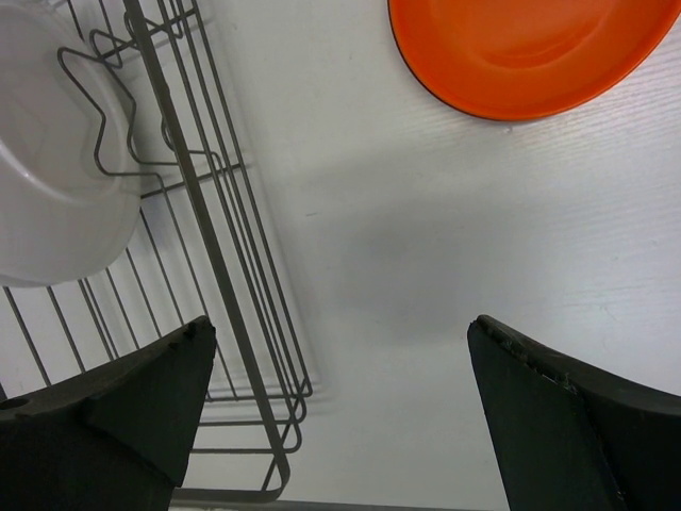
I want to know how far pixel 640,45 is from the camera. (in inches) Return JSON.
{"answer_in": 8.2}
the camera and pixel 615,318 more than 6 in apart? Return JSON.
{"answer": true}
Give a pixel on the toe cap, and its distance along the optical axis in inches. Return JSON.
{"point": null, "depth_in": null}
